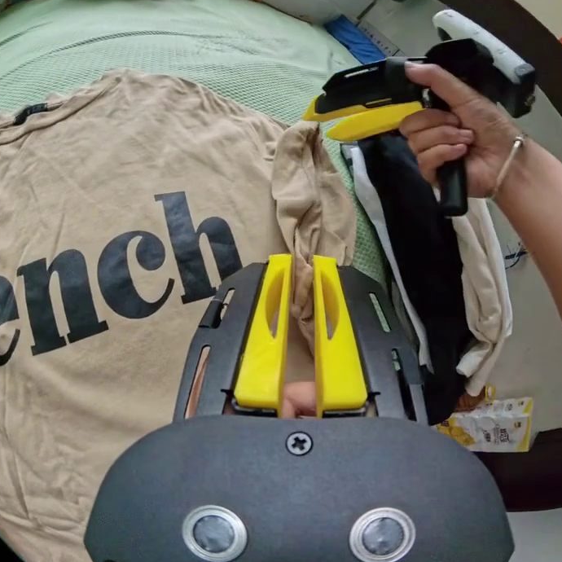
further back: the spot at pixel x=277, y=230 or the spot at pixel x=190, y=429: The spot at pixel x=277, y=230
measured distance the spot at pixel x=414, y=257 to the spot at pixel x=190, y=429: 25.7cm
the spot at pixel x=414, y=257 z-depth: 22.9cm
